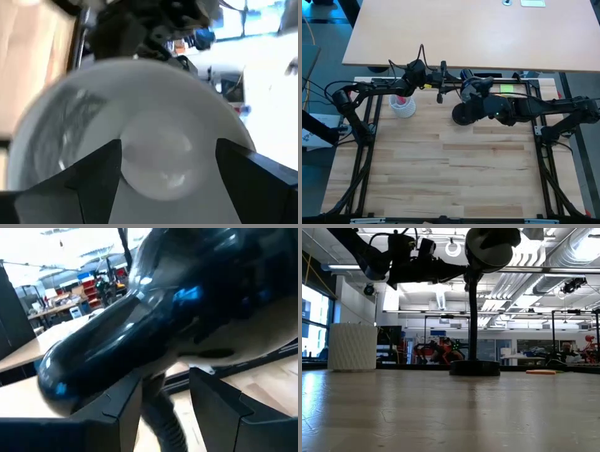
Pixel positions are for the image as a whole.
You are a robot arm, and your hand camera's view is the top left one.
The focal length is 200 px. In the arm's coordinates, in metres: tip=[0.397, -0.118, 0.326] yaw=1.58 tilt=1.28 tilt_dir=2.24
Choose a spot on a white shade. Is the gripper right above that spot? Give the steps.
White shade: pixel (61, 124)
Spot straight below the gripper: (85, 149)
Offset right in the picture ≈ -0.018 m
Offset up in the picture ≈ 0.012 m
Picture right, in the arm's axes = (cos(yaw), sin(yaw)) = (cos(1.58), sin(1.58)) = (-0.009, 1.000)
Picture up, in the arm's axes = (-sin(yaw), cos(yaw)) = (-1.000, -0.009)
Move = offset right × picture right + offset up × picture up = -0.018 × (-0.009, 1.000) + 0.012 × (-1.000, -0.009) = (-0.012, -0.018) m
New position = tip + move = (0.397, -0.118) + (-0.012, -0.018) = (0.385, -0.136) m
Distance to move = √((-0.012)² + (-0.018)²) = 0.022 m
Lined up (within 0.02 m)? 0.022 ≥ 0.02, so no
